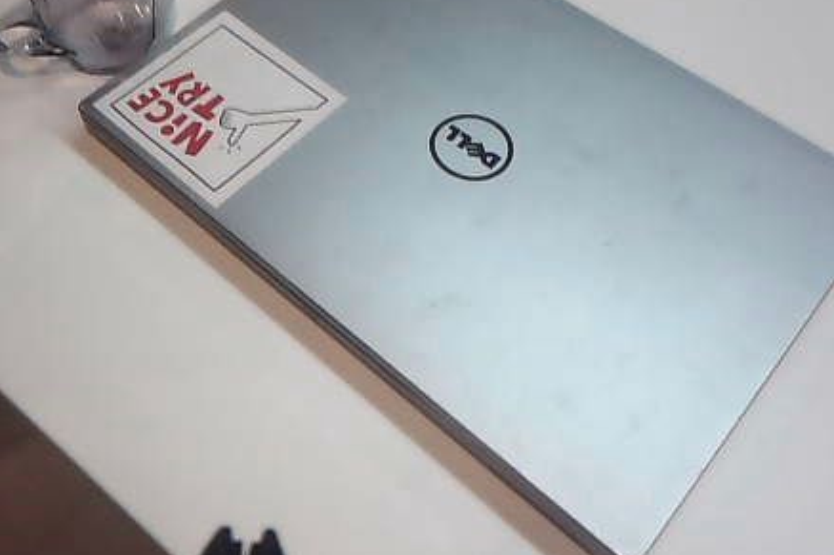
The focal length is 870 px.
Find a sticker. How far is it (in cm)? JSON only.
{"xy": [224, 102], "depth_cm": 43.3}
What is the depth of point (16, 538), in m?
1.076
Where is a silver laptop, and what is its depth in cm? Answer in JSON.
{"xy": [575, 248], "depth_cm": 38.8}
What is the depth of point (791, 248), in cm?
38.8
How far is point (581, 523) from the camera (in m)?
0.326
